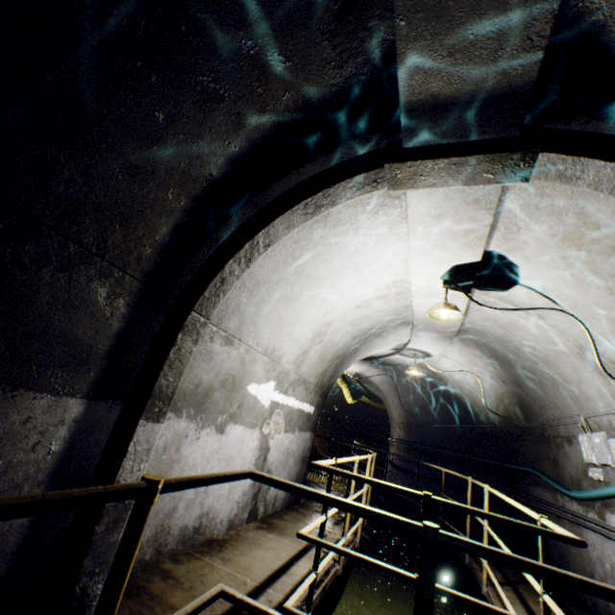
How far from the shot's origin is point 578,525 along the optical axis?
470cm

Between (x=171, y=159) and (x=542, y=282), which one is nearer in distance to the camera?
(x=171, y=159)

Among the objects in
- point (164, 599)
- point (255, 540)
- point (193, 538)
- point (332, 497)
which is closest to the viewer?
point (332, 497)

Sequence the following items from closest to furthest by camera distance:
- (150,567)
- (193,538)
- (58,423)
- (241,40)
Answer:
(241,40) → (58,423) → (150,567) → (193,538)

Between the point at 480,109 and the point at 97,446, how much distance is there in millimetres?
3639

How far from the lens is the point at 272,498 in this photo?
202 inches

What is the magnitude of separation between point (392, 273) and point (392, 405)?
27.7ft

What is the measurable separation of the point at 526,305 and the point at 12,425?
5.30 metres

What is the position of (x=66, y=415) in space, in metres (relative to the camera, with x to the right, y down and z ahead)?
(-1.61, 0.72, 2.06)

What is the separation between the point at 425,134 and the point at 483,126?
0.39 m

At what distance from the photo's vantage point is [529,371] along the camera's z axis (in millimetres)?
5445

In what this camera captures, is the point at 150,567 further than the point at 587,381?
No

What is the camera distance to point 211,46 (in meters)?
1.80

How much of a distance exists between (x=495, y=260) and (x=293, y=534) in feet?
15.2

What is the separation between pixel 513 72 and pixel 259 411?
4354 millimetres

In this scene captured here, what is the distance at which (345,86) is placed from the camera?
2.18m

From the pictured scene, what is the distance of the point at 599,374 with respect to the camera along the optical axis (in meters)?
3.82

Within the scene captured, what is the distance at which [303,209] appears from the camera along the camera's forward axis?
277 centimetres

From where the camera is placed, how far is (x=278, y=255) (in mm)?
3381

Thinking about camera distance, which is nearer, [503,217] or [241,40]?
[241,40]

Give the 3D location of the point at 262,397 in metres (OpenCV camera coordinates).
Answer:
(-0.65, 1.30, 4.46)

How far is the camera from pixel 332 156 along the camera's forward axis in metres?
2.66

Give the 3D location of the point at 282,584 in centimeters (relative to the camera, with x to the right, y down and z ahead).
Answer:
(-25, 275, 305)
